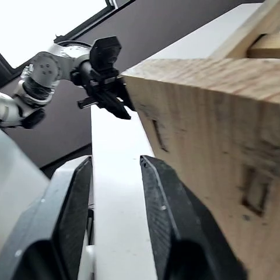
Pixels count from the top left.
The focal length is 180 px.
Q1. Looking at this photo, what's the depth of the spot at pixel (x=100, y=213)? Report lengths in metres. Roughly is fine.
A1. 0.34

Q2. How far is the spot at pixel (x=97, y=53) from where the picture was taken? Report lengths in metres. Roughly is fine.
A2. 0.28

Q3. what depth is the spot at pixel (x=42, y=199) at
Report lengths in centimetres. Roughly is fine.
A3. 6

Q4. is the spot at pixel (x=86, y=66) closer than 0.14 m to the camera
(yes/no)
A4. no

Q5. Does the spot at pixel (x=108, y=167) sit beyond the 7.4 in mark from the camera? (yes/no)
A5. yes

